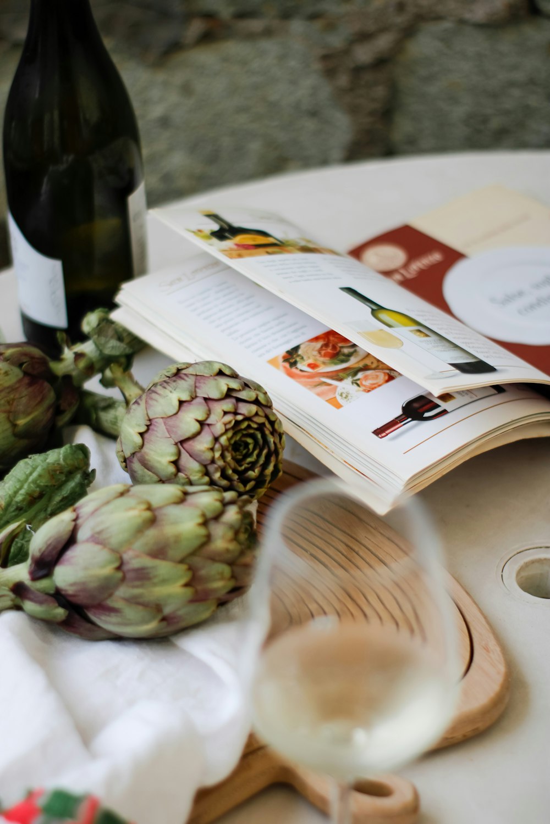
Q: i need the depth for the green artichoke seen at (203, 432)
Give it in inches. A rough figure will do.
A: 26 inches from the camera.
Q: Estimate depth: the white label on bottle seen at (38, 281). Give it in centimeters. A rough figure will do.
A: Its depth is about 82 centimeters.
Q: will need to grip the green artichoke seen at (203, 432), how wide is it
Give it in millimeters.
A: 85 millimeters, roughly.
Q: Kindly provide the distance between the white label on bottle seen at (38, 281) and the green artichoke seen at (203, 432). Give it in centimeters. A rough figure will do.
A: Close to 22 centimeters.
